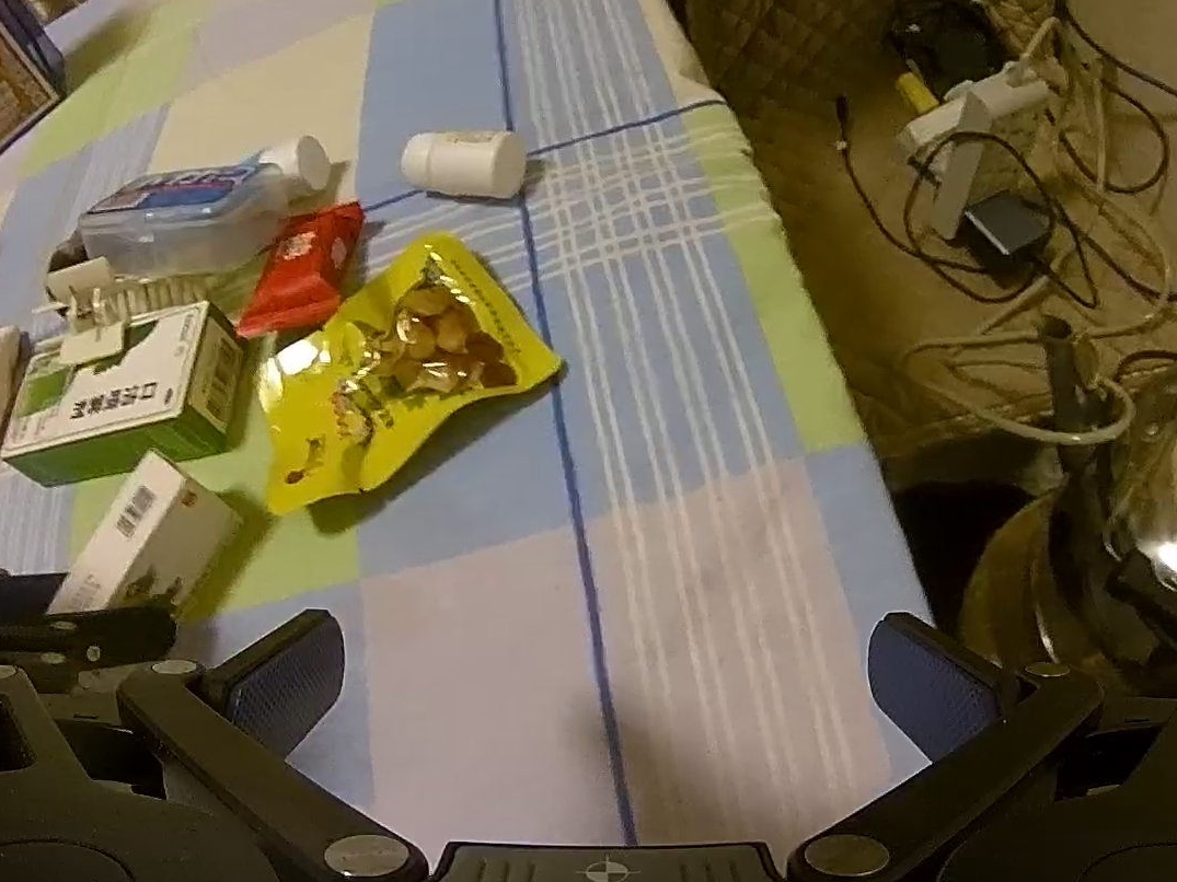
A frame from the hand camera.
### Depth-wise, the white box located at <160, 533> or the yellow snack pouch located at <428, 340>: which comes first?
The white box is nearer.

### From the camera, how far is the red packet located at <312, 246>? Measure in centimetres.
It's 31.1 cm away.

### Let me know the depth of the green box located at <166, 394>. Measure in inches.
Close to 11.0 in.

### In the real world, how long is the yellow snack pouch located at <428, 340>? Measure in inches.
Maybe 4.2 in.

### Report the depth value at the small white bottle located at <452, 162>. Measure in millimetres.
The depth is 318 mm.

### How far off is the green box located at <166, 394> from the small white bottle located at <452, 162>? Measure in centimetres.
I get 14.7 cm.

